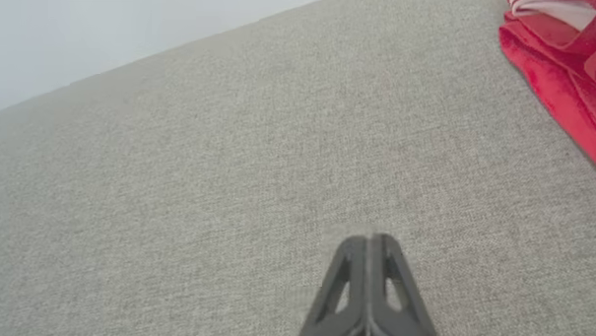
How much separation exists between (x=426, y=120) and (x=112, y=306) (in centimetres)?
14.7

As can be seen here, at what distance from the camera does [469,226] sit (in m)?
0.157

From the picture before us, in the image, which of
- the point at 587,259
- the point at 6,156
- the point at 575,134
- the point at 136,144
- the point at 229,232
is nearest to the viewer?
the point at 587,259

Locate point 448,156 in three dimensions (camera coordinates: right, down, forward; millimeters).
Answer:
(59, -5, 183)

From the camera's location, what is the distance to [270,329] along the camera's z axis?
0.533ft

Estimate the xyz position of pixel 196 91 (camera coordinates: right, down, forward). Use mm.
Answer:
(-61, -47, 316)

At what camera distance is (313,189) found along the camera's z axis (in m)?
0.200

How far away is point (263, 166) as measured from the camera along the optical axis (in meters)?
0.224

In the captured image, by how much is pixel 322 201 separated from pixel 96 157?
159 millimetres

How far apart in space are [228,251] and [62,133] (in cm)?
19.9

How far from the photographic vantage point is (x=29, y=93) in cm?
67.5

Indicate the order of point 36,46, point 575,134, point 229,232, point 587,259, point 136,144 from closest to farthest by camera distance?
1. point 587,259
2. point 575,134
3. point 229,232
4. point 136,144
5. point 36,46

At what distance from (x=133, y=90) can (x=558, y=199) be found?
297mm

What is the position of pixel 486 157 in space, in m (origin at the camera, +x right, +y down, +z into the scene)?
(0.071, -0.004, 0.174)

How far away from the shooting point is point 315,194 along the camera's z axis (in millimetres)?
197

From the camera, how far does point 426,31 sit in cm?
26.5

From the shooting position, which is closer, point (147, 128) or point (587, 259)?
point (587, 259)

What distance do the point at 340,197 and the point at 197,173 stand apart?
80 millimetres

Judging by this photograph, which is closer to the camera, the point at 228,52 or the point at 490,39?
the point at 490,39

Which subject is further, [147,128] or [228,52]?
[228,52]

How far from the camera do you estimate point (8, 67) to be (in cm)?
65.5

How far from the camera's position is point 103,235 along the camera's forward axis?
23.3 cm

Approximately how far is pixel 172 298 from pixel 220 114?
0.117 m
